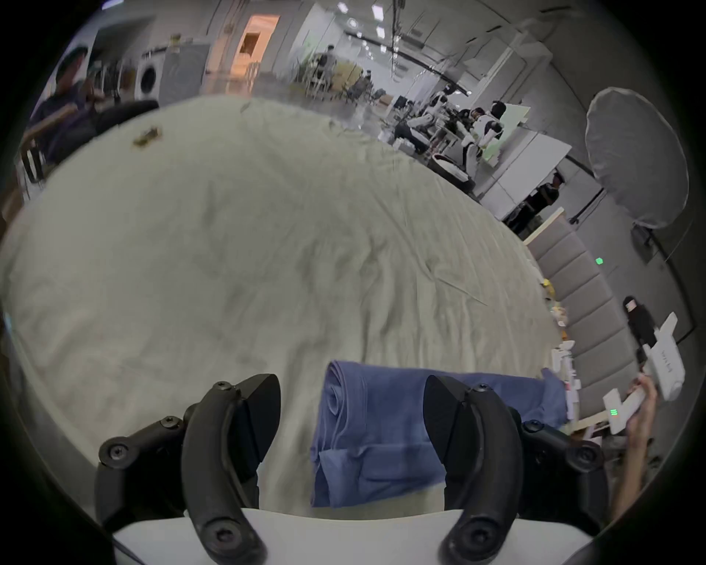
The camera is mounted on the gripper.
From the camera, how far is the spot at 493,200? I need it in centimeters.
267 cm
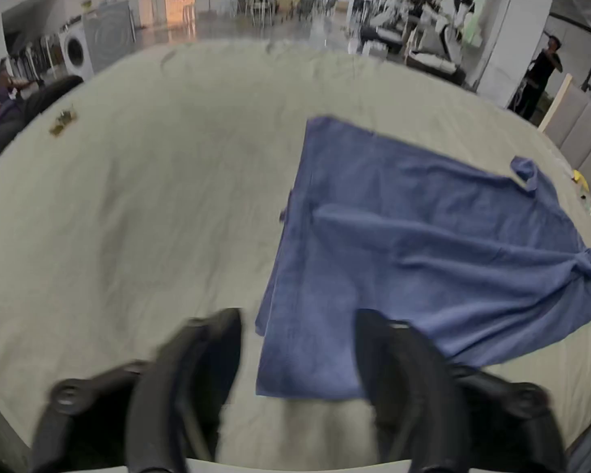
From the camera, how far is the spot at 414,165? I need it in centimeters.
24 cm
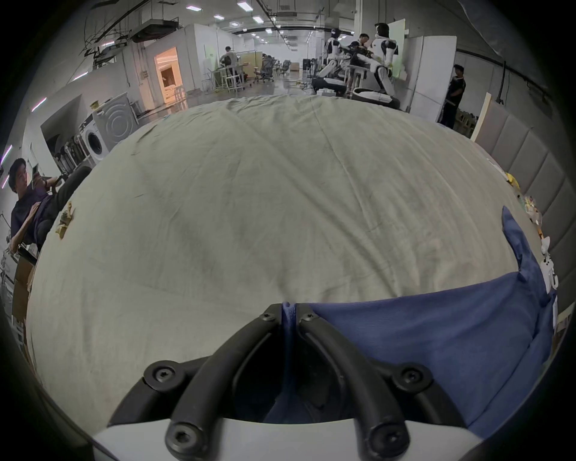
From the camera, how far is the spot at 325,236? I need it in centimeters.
15 cm
